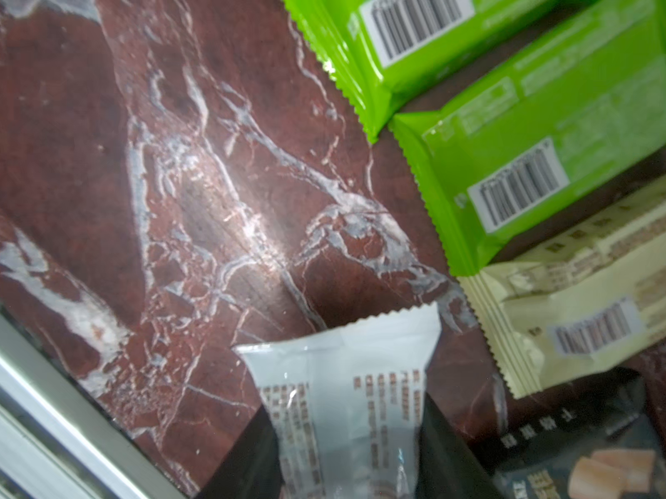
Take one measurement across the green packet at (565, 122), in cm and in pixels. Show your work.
Real span ≈ 4.2 cm
Endpoints: (524, 49), (600, 185)
Span in the image = √((600 - 524)² + (185 - 49)²) = 156 px
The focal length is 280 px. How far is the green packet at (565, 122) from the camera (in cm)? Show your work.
Depth = focal length · real span / span in the image = 280 · 4.2 / 156 = 7.5 cm
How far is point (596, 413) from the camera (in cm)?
10.3
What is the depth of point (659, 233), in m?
0.08
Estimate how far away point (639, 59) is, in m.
0.07
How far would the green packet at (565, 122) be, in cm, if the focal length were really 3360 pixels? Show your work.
Depth = focal length · real span / span in the image = 3360 · 4.2 / 156 = 90.5 cm
